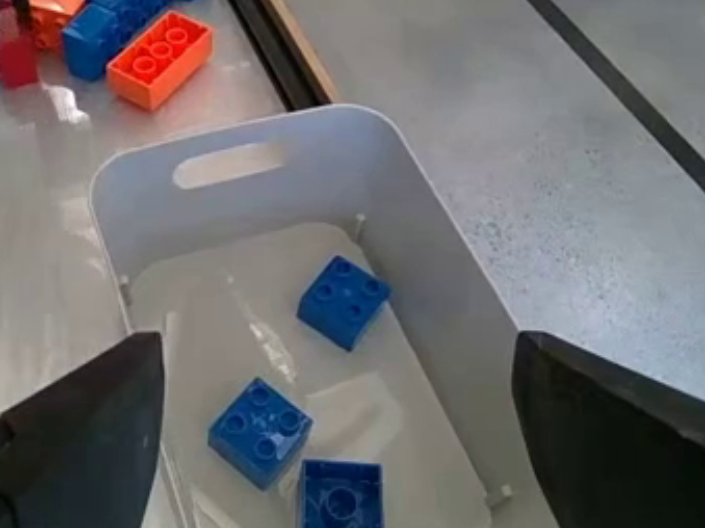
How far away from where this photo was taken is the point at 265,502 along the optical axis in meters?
0.281

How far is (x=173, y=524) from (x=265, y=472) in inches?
1.78

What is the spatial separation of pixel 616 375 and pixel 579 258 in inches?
55.69

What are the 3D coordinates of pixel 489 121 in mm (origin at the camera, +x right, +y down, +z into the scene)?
(313, -332, 1620)

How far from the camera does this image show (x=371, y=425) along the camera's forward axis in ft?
1.011

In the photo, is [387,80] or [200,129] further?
[387,80]

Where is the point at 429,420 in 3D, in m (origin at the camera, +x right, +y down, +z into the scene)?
(0.034, 0.071, 0.314)

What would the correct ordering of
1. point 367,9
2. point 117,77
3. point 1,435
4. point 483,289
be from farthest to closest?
point 367,9, point 117,77, point 483,289, point 1,435

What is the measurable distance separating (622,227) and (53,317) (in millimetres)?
1392

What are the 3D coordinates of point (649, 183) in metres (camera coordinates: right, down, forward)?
(0.653, -0.179, 1.588)

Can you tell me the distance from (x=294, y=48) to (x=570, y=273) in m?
1.110

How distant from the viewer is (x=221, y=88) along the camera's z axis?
412 mm

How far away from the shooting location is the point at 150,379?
0.310ft

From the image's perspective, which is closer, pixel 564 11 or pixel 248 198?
pixel 248 198

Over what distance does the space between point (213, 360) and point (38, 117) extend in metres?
0.189

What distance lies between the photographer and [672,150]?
1.660 meters

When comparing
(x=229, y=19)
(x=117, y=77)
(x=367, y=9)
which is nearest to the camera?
(x=117, y=77)

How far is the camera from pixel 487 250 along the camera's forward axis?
1.419 m

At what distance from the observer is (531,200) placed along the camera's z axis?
1506 mm

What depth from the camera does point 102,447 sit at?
0.252ft

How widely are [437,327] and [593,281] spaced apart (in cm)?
119.6

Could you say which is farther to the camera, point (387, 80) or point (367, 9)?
point (367, 9)

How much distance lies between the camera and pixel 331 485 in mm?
272
